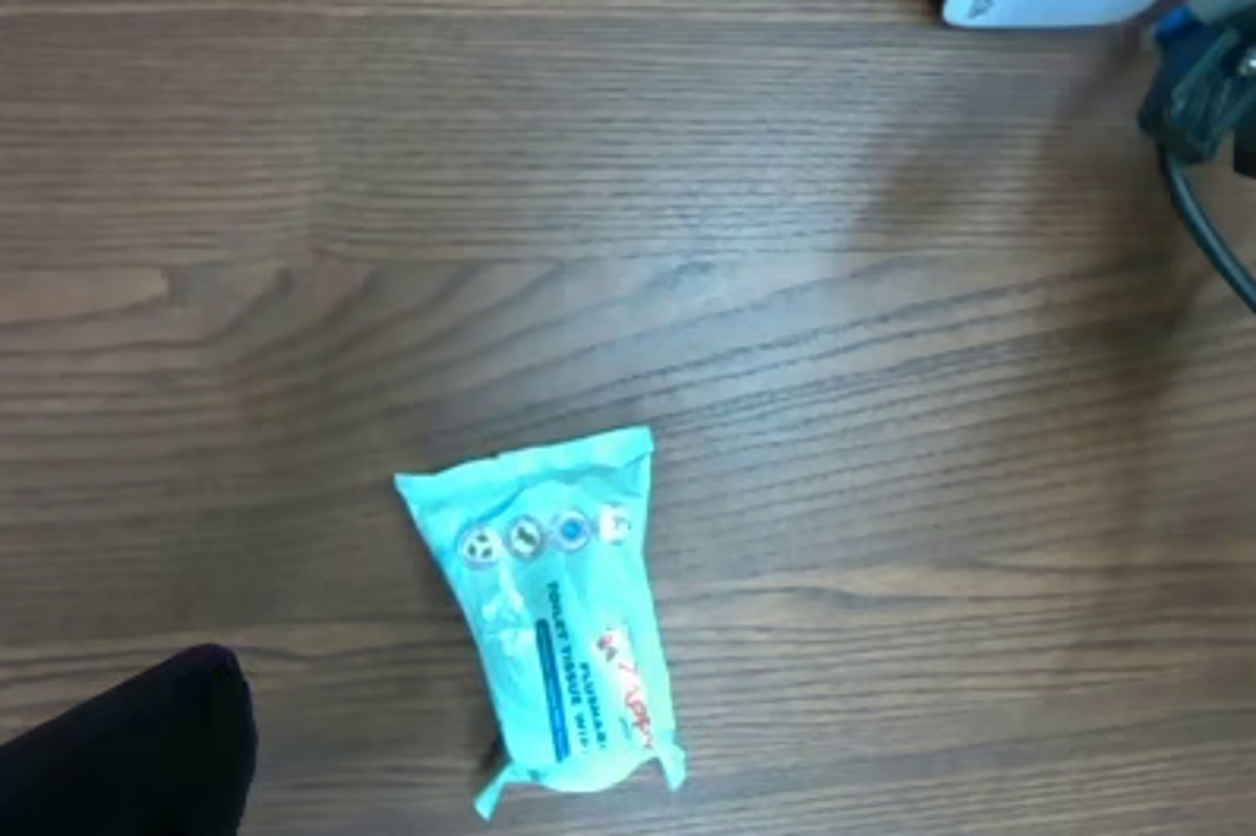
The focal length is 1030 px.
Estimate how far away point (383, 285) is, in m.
0.362
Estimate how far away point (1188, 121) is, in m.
0.258
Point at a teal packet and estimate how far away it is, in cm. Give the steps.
Location: (531, 515)
Edges: (523, 453), (590, 790)
Span in pixels = sqrt((590 - 523)^2 + (790 - 453)^2) = 344 px
Actual span ≈ 11.7 cm
Depth = focal length * actual span / span in pixels = 1030 * 11.7 / 344 = 35.0 cm
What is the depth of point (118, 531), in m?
0.341
